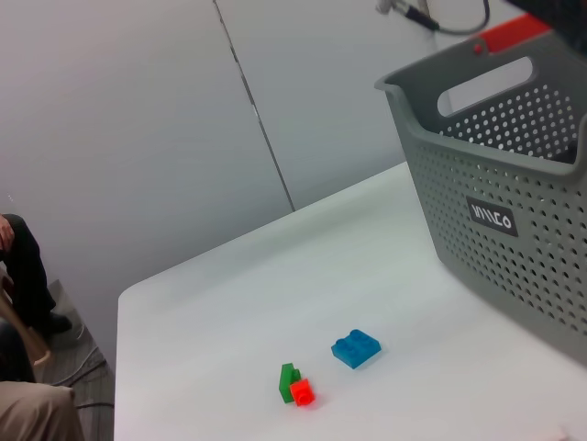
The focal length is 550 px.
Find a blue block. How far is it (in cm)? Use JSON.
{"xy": [353, 349], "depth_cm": 49.1}
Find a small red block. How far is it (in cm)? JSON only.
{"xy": [300, 390], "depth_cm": 46.0}
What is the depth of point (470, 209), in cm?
43.9
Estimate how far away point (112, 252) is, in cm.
90.5
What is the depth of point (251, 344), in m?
0.577
